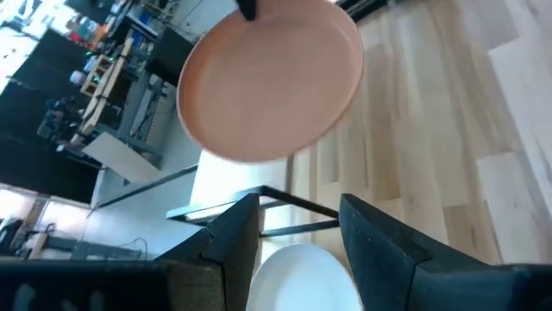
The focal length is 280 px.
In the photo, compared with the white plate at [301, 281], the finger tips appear higher.
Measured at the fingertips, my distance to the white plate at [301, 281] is 34.6 cm.
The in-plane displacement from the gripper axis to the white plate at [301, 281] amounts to 2.4 cm right and 25.8 cm down.
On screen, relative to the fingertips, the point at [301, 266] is lower.
